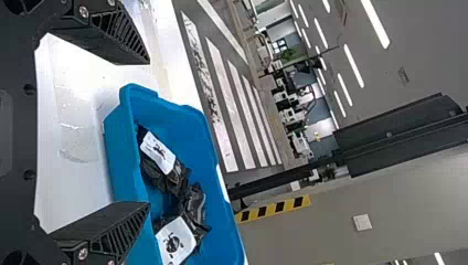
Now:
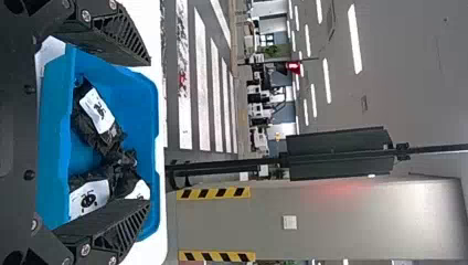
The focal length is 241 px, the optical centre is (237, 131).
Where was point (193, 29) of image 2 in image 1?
[210, 56]
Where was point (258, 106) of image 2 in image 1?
[290, 111]
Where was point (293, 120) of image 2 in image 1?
[328, 116]
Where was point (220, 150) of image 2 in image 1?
[265, 165]
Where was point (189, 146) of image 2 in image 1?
[235, 168]
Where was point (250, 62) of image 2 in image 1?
[269, 71]
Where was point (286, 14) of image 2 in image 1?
[291, 16]
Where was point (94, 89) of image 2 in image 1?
[149, 132]
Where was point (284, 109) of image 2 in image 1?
[316, 107]
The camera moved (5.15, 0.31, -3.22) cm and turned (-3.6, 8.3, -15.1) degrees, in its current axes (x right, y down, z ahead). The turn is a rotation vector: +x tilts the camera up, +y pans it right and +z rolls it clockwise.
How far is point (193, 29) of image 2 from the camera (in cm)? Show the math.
Match in image 1: (210, 56)
Lens distortion: small
Corrected for the turn = (210, 56) rotated by (3.6, -8.3, 15.1) degrees = (197, 28)
Parallax in x = 197 - 193 = 4 px, too small to triangulate
Estimated depth ≈ 363.5 cm
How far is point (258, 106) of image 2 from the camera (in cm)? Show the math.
Match in image 1: (290, 111)
Lens distortion: small
Corrected for the turn = (290, 111) rotated by (3.6, -8.3, 15.1) degrees = (260, 106)
Parallax in x = 260 - 258 = 2 px, too small to triangulate
Estimated depth ≈ 803.2 cm
